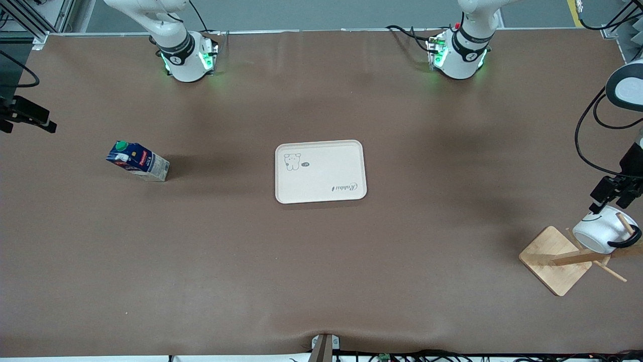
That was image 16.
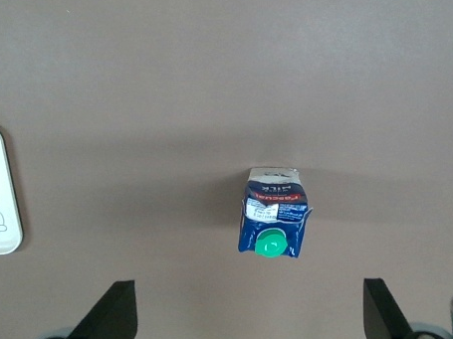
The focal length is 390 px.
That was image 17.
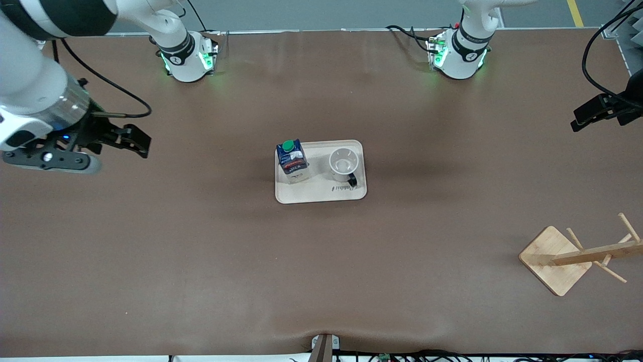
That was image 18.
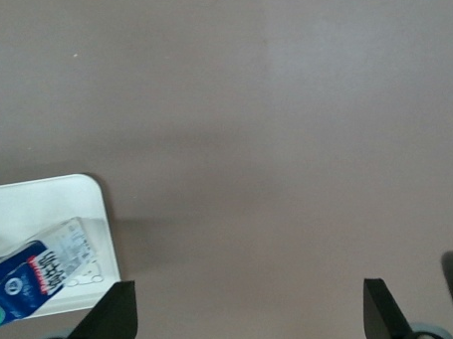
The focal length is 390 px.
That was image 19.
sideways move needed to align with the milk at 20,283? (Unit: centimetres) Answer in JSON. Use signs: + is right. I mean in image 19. {"right_cm": -27.7}
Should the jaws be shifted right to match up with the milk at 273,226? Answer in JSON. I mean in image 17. {"value": true}
